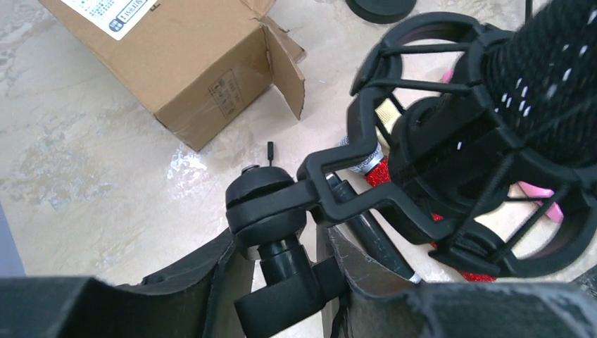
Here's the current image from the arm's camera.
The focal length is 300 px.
Question: From this vantage point, how far off is point (79,256), in inches? Number only.
Answer: 13.8

Question: Using depth, how far is point (79,256) from the stand seen at (270,201), in inches? Number only.
Answer: 14.4

Question: Need depth of the stand seen at (270,201) from the camera. [inches] Number only.
Answer: 3.9

Question: Find the distance between point (322,144) and the camera. [inches] Number only.
Answer: 15.6

Question: distance from camera to point (257,199), in inches? Number only.
Answer: 3.8

Question: Guess how far point (446,69) is from the lens. [inches] Number only.
Answer: 16.9

